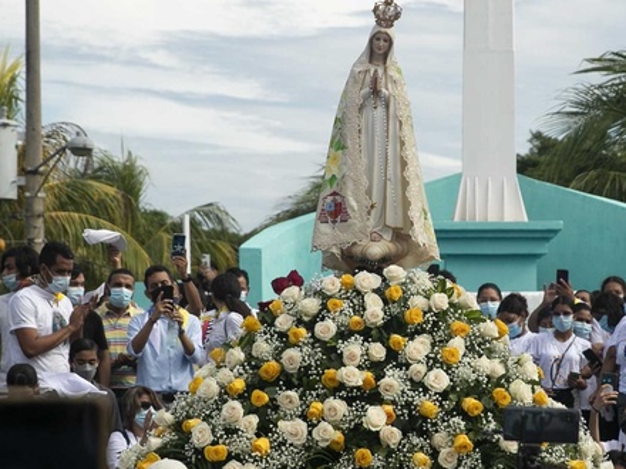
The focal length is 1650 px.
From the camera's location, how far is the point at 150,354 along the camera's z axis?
1241 cm

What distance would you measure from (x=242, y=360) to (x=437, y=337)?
0.94 m

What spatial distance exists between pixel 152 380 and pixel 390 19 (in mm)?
3454

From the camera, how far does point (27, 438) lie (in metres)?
1.61

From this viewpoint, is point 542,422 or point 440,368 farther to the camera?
point 440,368

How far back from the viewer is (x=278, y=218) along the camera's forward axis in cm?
3996

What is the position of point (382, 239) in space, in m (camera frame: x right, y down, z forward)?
(0.46, 0.03, 11.05)

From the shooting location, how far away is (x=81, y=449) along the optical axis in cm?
160

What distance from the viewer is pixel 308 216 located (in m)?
22.4

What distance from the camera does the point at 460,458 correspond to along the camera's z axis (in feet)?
24.3

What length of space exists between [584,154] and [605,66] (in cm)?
190

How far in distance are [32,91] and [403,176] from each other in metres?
9.00

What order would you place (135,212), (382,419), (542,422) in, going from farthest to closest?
(135,212) > (382,419) > (542,422)

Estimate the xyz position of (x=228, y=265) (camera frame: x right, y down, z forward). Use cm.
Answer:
(-176, 64, 3447)

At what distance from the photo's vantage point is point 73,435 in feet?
5.25

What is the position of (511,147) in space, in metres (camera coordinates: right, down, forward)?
(2.53, -1.12, 20.87)

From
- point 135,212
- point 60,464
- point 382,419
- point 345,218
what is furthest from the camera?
point 135,212

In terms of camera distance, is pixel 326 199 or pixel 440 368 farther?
pixel 326 199

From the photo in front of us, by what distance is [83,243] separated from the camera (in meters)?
26.2

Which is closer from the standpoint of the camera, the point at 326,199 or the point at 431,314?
the point at 431,314

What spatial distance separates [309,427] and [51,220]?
19.1 meters

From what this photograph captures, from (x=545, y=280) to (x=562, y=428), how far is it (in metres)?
19.2

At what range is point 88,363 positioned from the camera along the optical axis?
11.8m
